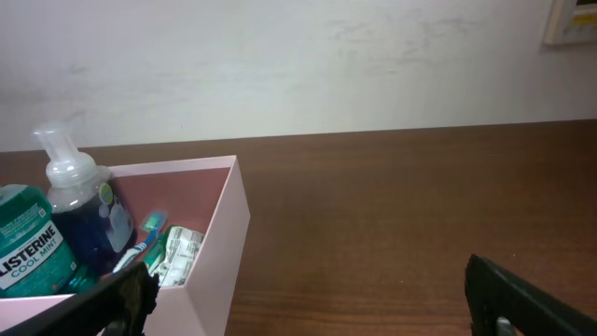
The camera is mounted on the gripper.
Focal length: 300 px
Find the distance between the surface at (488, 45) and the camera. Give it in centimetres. 50.4 cm.
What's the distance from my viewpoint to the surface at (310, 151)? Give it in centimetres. 55.8 cm.
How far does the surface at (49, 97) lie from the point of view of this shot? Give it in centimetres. 65.6 cm.
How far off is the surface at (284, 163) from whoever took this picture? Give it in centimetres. 52.9 cm.
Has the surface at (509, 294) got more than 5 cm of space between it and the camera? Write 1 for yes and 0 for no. 1
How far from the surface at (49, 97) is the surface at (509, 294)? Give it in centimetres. 85.1 cm.
